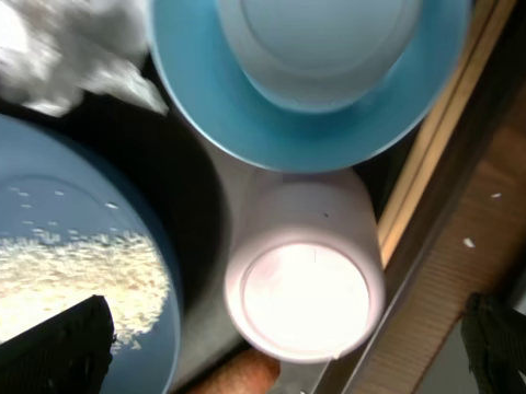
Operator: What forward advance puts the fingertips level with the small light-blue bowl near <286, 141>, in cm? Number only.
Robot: 8.7
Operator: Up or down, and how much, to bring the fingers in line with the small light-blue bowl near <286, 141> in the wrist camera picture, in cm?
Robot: 2.6 up
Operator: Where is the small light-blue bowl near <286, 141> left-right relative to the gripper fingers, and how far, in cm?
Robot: 0.3 right
